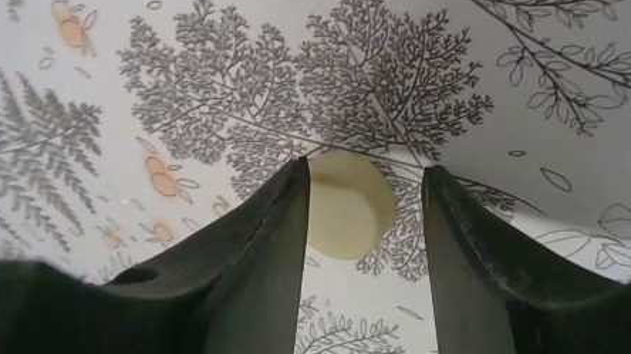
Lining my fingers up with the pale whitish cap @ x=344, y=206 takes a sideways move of 0.6 cm to the left.
